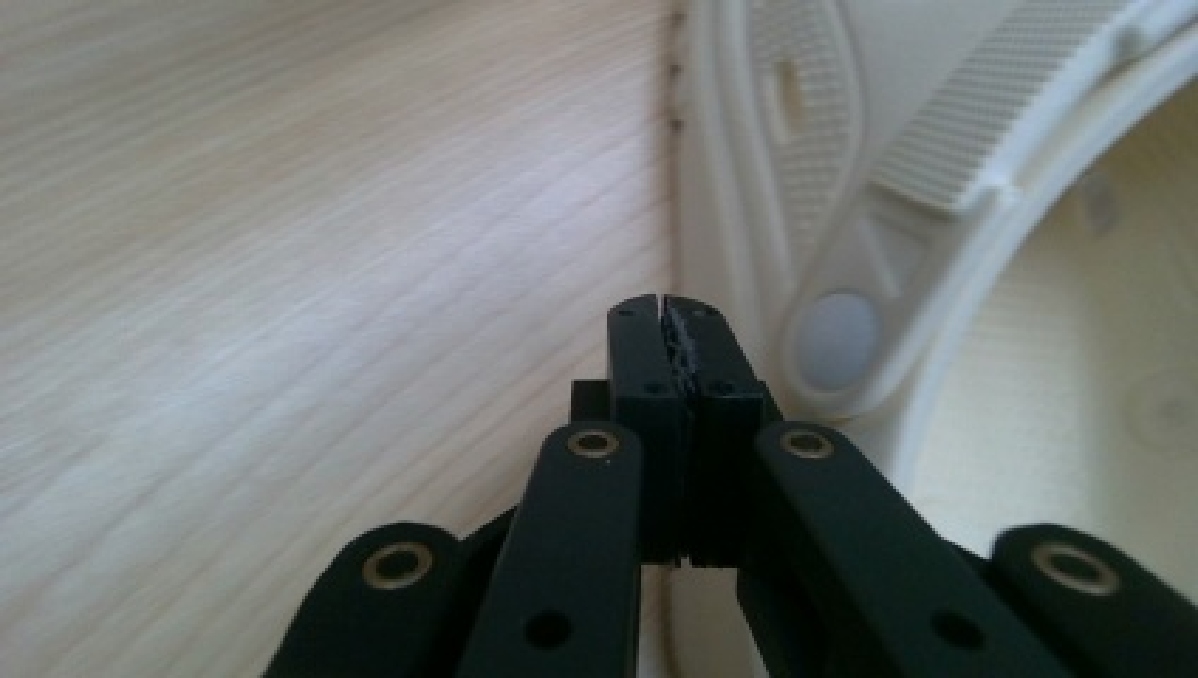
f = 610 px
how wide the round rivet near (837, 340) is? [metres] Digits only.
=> 0.013
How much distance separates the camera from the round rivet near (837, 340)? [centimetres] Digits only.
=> 9.5
